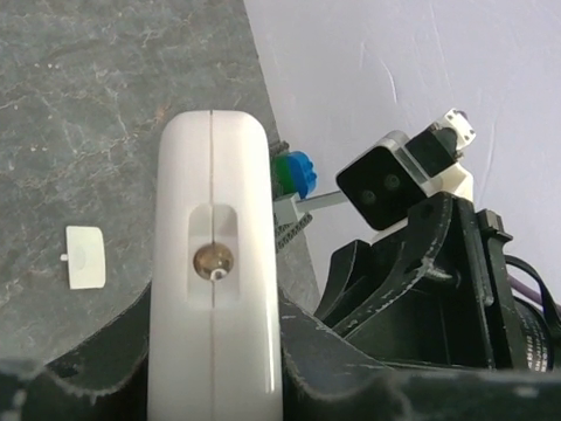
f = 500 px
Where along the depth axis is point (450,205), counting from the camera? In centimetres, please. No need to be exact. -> 23 cm.
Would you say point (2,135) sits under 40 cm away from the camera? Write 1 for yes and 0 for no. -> 1
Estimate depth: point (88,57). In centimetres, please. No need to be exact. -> 43 cm.
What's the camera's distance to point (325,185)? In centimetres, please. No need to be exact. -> 78 cm.
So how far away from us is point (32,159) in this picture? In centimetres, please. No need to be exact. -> 36 cm.
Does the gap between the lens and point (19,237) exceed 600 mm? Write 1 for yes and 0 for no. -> 0
